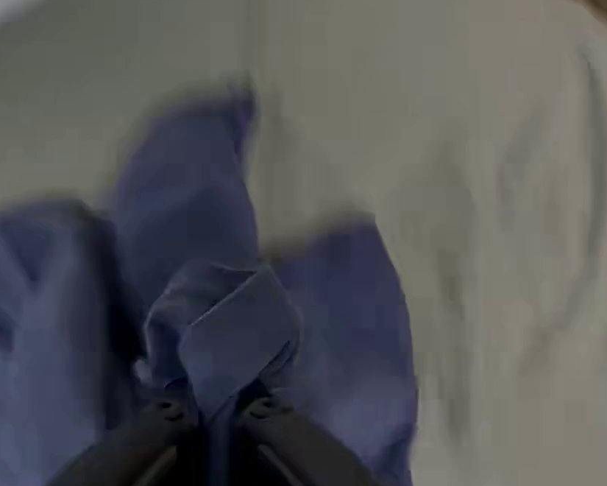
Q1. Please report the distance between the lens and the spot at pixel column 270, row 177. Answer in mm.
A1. 245 millimeters

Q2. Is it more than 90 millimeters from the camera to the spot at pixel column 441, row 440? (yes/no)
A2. yes

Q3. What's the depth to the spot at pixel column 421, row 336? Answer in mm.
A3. 192 millimeters

